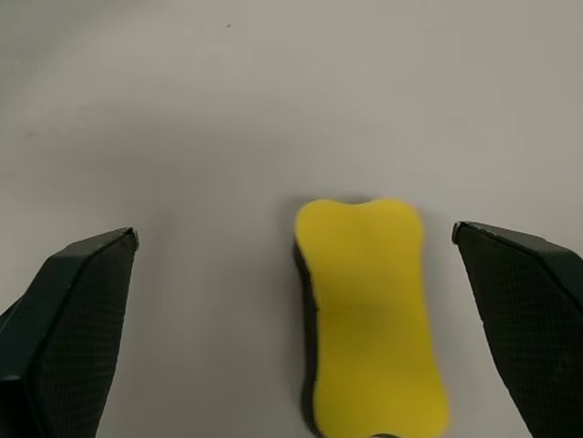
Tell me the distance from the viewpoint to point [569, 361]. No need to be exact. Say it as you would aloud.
seven centimetres
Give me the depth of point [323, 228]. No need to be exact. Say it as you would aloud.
fifteen centimetres
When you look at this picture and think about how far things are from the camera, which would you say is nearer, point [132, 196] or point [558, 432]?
point [558, 432]
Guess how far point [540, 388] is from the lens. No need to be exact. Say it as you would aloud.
eight centimetres
